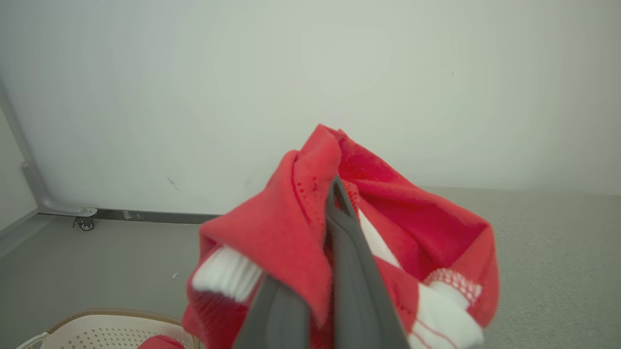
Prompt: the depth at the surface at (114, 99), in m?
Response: Approximately 0.682 m.

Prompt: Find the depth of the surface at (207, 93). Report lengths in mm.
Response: It's roughly 674 mm from the lens.

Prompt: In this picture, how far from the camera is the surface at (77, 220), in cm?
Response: I'd estimate 80.0 cm.

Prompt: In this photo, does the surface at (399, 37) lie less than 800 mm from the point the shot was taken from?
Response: yes

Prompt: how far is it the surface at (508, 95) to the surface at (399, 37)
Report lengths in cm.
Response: Best guess: 35.9 cm.

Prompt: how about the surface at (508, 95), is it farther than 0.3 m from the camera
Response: yes

